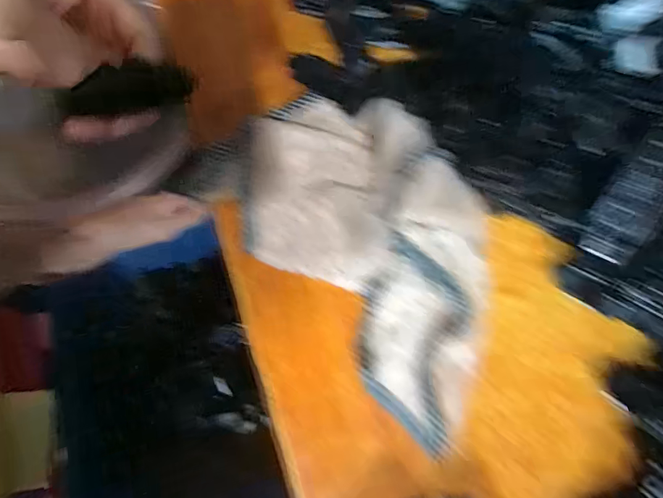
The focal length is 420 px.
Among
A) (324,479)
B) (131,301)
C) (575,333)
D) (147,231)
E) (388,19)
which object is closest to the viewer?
(324,479)

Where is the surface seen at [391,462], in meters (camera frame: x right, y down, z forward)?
(0.031, 0.110, 0.215)

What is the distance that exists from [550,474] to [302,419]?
0.132 m

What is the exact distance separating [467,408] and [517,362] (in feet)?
0.129

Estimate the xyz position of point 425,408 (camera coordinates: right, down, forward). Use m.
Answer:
(0.049, 0.084, 0.220)

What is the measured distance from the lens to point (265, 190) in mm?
239

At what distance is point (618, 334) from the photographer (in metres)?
0.233

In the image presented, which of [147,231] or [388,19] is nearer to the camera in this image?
[388,19]

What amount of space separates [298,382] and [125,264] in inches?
20.59

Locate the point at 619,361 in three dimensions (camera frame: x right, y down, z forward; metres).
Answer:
(0.159, 0.062, 0.231)

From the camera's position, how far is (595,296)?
8.91 inches

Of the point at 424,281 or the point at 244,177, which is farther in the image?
the point at 244,177

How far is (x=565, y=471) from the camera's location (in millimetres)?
216

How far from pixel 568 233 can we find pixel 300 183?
15.0cm

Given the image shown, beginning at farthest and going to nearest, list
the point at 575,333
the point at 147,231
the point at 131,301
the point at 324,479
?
1. the point at 131,301
2. the point at 147,231
3. the point at 575,333
4. the point at 324,479

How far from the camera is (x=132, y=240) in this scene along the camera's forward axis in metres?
0.502

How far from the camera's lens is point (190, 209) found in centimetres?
52.9

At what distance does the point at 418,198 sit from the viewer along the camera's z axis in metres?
0.233

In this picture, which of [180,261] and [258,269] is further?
[180,261]

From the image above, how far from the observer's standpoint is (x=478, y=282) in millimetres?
229

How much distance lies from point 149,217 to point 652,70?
48.8 cm

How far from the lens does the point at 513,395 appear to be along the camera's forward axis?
226 millimetres

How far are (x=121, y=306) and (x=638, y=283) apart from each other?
2.138 ft
